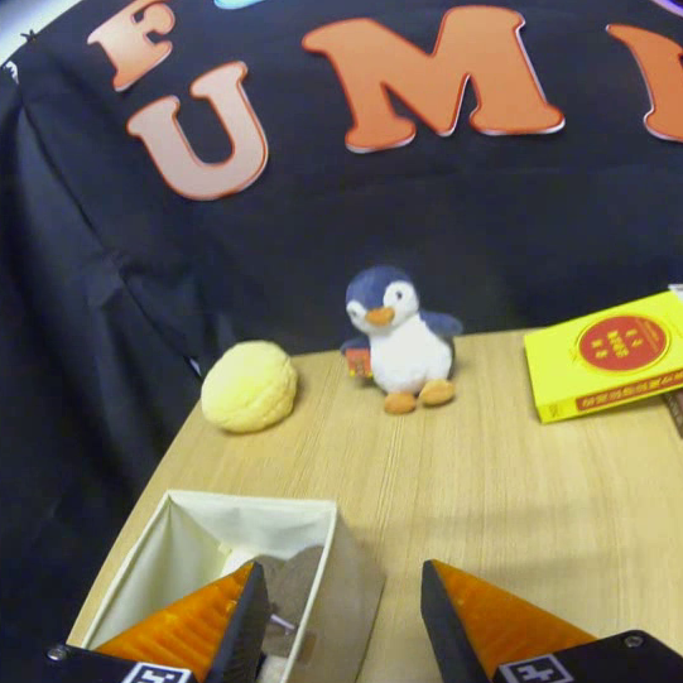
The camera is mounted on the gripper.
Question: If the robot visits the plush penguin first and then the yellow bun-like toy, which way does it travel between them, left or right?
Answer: left

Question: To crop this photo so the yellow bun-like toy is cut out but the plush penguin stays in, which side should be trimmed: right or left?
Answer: left

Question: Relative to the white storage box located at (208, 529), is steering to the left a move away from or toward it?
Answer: toward

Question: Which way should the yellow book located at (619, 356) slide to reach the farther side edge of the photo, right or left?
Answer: left

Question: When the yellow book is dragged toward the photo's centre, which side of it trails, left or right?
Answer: right

